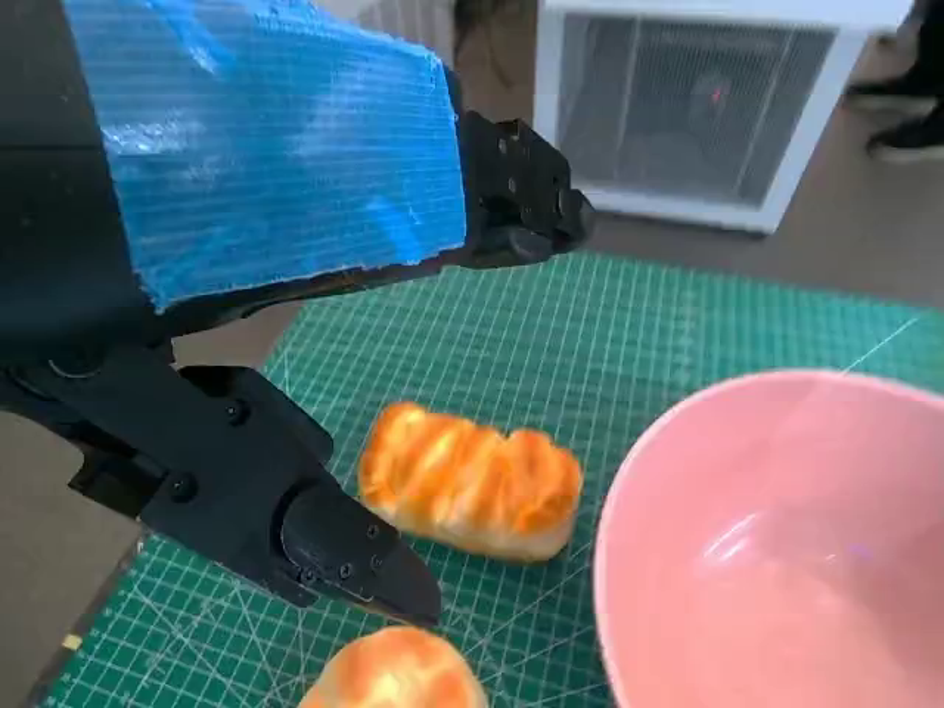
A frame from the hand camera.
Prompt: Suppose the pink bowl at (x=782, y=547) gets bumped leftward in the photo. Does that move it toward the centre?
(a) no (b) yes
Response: (b)

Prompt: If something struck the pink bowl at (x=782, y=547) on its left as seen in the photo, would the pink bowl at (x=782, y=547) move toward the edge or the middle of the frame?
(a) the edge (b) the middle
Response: (a)

